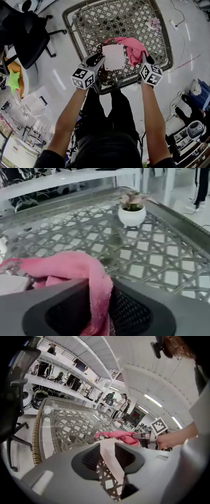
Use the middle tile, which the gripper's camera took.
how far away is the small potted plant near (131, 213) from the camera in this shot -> 22.2 cm
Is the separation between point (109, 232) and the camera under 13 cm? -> no
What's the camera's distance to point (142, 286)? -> 8.7 cm
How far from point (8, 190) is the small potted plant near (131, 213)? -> 141.5 cm
